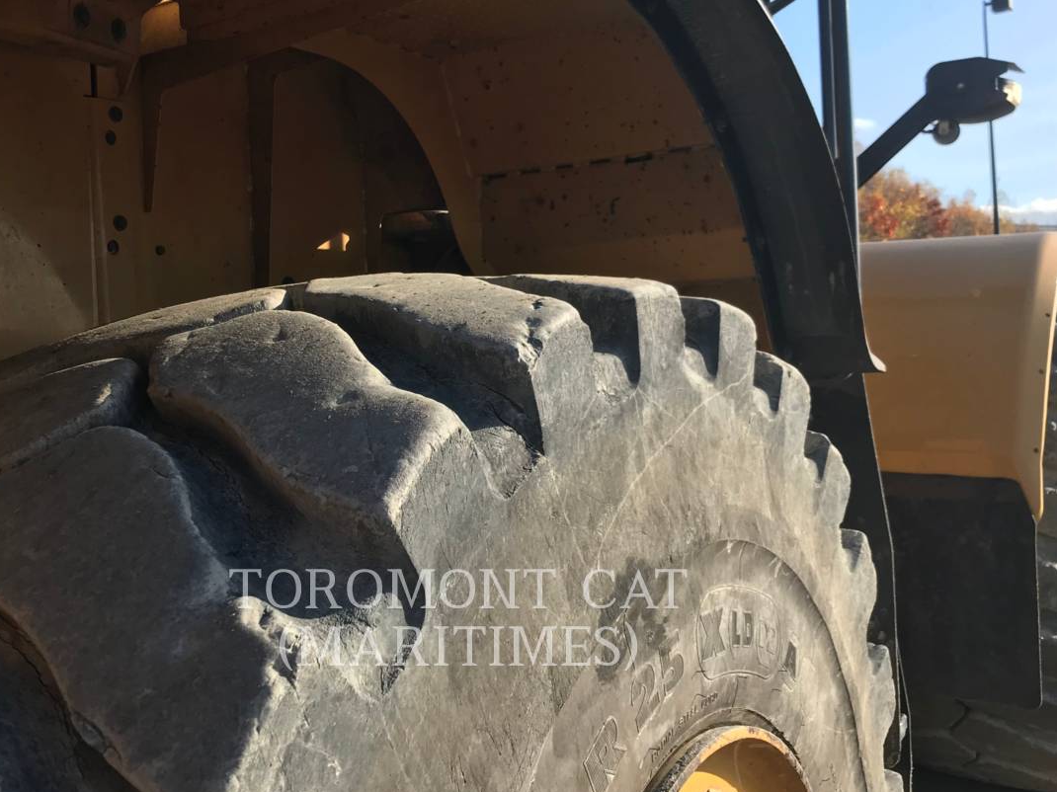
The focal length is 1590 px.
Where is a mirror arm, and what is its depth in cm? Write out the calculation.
Pixel: (893, 139)
Endpoints: (856, 187), (931, 104)
Apparent size = √((931 − 856)² + (187 − 104)²) = 112 px
True size ≈ 30.7 cm
Distance from the camera = focal length × true size ÷ apparent size = 1590 × 30.7 ÷ 112 = 435.8 cm
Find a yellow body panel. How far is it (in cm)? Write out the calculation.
Pixel: (963, 352)
Endpoints: (960, 474), (969, 238)
Apparent size = √((969 − 960)² + (474 − 238)²) = 236 px
True size ≈ 62.4 cm
Distance from the camera = focal length × true size ÷ apparent size = 1590 × 62.4 ÷ 236 = 420.4 cm
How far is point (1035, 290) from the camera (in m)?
4.166
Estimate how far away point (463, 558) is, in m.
2.392
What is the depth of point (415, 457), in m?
2.347
